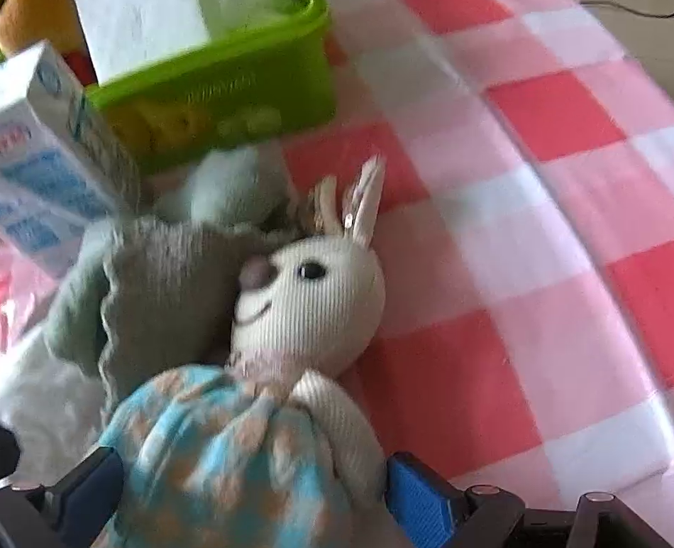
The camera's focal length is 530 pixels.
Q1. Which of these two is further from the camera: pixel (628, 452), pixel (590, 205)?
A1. Pixel (590, 205)

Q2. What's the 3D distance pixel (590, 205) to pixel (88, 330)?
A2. Approx. 20.8 centimeters

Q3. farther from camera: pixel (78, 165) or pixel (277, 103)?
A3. Pixel (277, 103)

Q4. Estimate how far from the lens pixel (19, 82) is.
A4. Approx. 16.5 centimeters

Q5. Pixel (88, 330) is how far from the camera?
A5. Approx. 16.5 centimeters

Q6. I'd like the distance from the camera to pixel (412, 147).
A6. Approx. 24.6 centimeters

